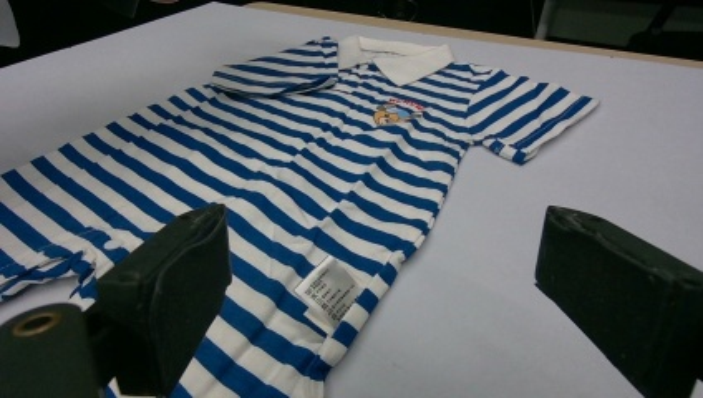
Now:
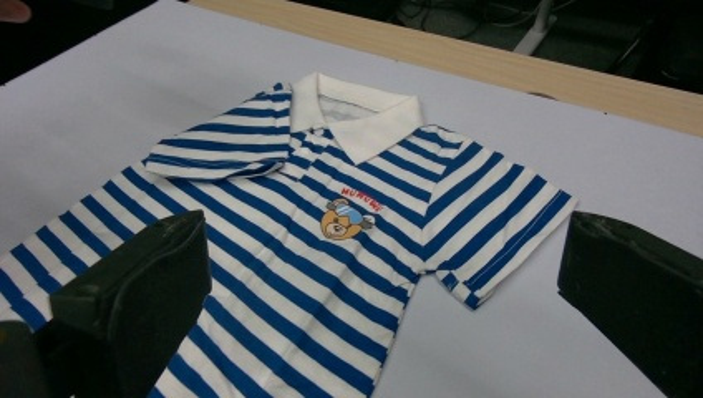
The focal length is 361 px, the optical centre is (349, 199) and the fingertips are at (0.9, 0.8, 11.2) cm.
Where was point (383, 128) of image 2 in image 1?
[421, 62]
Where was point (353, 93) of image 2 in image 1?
[391, 46]
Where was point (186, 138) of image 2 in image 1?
[246, 64]
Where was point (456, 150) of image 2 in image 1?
[487, 75]
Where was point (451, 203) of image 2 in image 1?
[489, 105]
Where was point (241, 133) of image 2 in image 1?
[294, 65]
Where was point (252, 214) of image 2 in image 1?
[309, 113]
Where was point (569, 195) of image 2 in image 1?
[591, 98]
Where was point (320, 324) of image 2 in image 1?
[383, 172]
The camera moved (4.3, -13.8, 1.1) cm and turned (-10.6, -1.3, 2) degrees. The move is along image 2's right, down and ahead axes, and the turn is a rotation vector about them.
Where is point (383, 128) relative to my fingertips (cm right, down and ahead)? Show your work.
Same point in image 1: (421, 62)
Lens distortion: small
Corrected for the turn = (421, 62) rotated by (10.6, 1.3, -2) degrees = (430, -25)
Parallax in y = -25 - 128 = -153 px
Pixels from centre = -25 - 199 = -224 px
Depth = (focal length * move down - pixels from centre * move ahead) / parallax = (361 * (-13.8) - (-224) * 1.1) / (-153) = (-4981.8 - (-246.4)) / (-153) = -4735.4 / (-153) = 31.0 cm
Right of the camera = (x - centre x) * depth / focal length = (383 - 349) * 31.0 / 361 = 2.9 cm
Down from the camera = (y - centre y) * depth / focal length = (128 - 199) * 31.0 / 361 = -6.1 cm
Offset = (right, down, depth) - fingertips = (2.9, -6.1, 31.0) - (0.9, 0.8, 11.2) = (2.0, -6.9, 19.8) cm
Between the fingers? no
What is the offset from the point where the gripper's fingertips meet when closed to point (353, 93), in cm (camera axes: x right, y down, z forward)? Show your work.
Same point in image 1: (391, 46)
Lens distortion: small
Corrected for the turn = (391, 46) rotated by (10.6, 1.3, -2) degrees = (397, -43)
Parallax in y = -43 - 93 = -136 px
Pixels from centre = -43 - 199 = -242 px
Depth = (focal length * move down - pixels from centre * move ahead) / parallax = (361 * (-13.8) - (-242) * 1.1) / (-136) = (-4981.8 - (-266.2)) / (-136) = -4715.6 / (-136) = 34.7 cm
Right of the camera = (x - centre x) * depth / focal length = (353 - 349) * 34.7 / 361 = 0.4 cm
Down from the camera = (y - centre y) * depth / focal length = (93 - 199) * 34.7 / 361 = -10.2 cm
Offset = (right, down, depth) - fingertips = (0.4, -10.2, 34.7) - (0.9, 0.8, 11.2) = (-0.5, -11.0, 23.5) cm
Between the fingers? no
